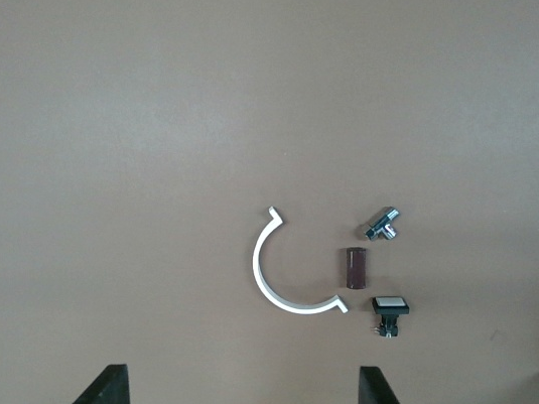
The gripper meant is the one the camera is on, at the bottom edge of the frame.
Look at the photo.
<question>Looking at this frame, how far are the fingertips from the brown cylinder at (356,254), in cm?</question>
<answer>about 44.9 centimetres</answer>
